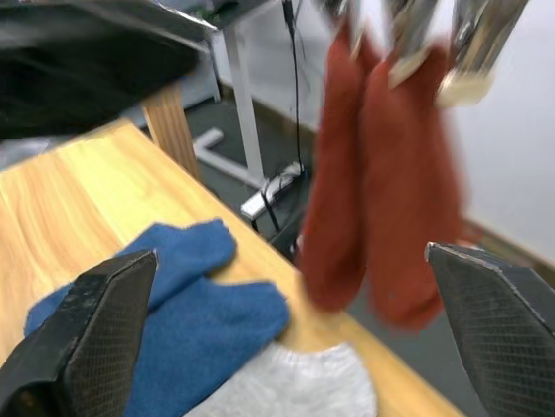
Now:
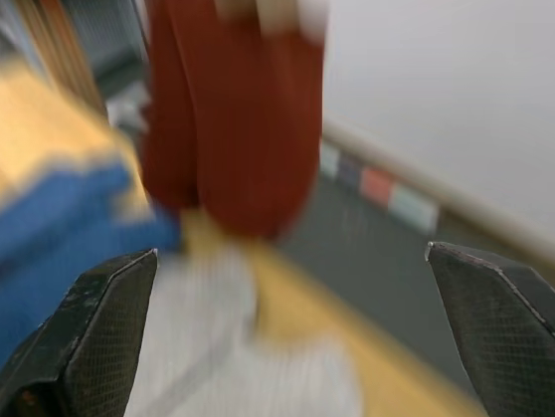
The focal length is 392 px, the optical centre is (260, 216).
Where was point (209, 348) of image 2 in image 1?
out of view
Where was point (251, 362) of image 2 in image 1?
out of view
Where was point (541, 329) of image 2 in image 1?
on the gripper
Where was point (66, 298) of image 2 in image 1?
on the gripper
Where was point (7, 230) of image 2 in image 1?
hidden
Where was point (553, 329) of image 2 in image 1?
on the gripper
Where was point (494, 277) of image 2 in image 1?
on the gripper
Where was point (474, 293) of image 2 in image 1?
on the gripper
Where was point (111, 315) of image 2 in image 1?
on the gripper
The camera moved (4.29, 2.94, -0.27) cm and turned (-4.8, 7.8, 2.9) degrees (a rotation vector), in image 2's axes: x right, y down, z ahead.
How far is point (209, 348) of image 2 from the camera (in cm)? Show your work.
Same point in image 1: out of view, so can't triangulate
Depth by eye ≈ 23.4 cm
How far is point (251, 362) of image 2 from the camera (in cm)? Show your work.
Same point in image 1: out of view, so can't triangulate
Depth by eye ≈ 22.8 cm
